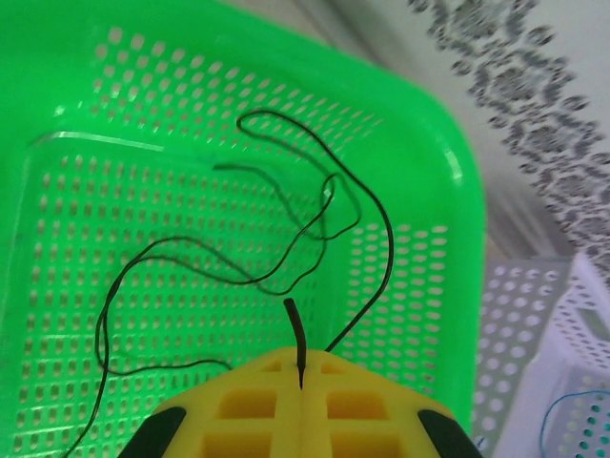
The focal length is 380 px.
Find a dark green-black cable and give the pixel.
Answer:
(392, 250)

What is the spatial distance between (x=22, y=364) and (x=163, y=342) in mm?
66

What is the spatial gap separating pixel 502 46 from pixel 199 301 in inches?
10.35

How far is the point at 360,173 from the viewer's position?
0.239m

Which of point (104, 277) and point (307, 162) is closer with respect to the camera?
point (104, 277)

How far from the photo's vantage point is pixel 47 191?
183 mm

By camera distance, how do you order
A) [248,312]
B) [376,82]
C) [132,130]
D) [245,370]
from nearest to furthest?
[245,370], [376,82], [132,130], [248,312]

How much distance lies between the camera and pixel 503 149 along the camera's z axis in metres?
0.332

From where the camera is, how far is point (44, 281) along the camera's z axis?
184 mm

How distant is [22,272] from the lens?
0.179 m

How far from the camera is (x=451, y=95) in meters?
0.312

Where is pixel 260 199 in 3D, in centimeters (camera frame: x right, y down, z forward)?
(-2.5, -2.1, 24.3)

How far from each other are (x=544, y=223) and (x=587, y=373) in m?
0.211

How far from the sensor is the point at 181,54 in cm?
14.7

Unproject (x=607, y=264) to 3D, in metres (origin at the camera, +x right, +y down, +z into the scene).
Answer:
(0.327, 0.034, 0.393)

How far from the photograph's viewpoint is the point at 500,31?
0.246m

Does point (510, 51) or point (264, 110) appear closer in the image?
point (264, 110)

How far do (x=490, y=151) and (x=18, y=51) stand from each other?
0.347 metres
